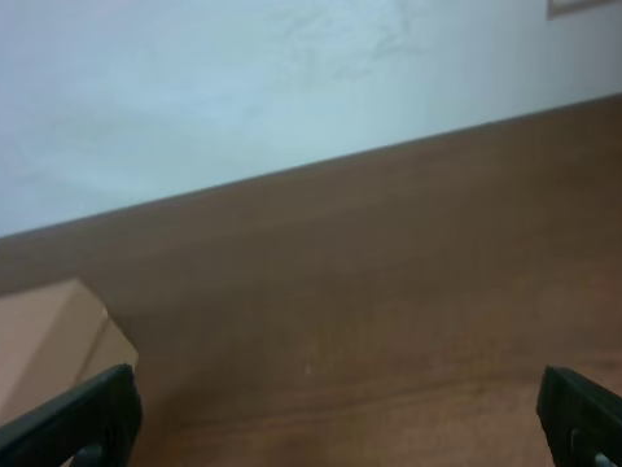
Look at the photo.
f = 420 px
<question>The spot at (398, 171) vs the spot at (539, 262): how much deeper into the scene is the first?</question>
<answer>about 191mm</answer>
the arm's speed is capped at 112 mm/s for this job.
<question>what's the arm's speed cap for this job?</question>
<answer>the arm's speed is capped at 112 mm/s.</answer>
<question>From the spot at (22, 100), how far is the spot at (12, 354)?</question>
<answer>about 429mm</answer>
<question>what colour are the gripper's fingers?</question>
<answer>black</answer>
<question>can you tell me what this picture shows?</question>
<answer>a brown wooden surface with a pale area behind it, a beige angular object at the left edge and two dark gripper fingers at the bottom corners.</answer>
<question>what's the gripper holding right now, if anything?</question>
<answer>nothing</answer>
